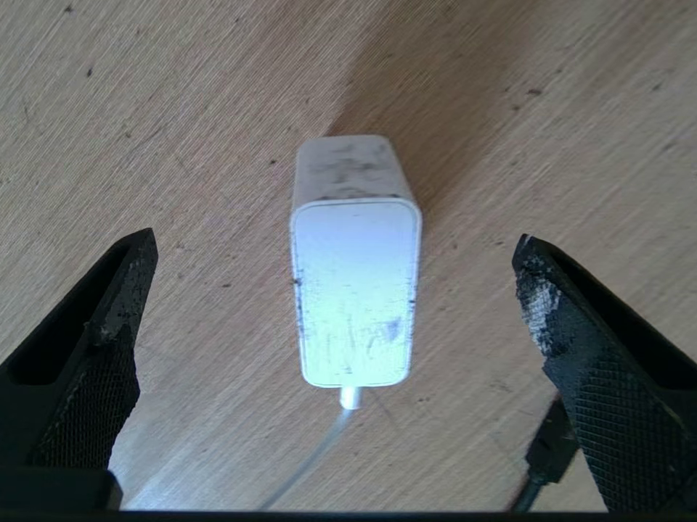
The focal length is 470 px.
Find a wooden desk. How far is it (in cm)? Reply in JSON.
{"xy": [49, 144], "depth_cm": 15.8}
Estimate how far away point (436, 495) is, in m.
0.185
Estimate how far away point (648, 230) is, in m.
0.153
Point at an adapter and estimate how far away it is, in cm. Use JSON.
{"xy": [356, 290], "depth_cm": 11.1}
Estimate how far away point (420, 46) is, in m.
0.143
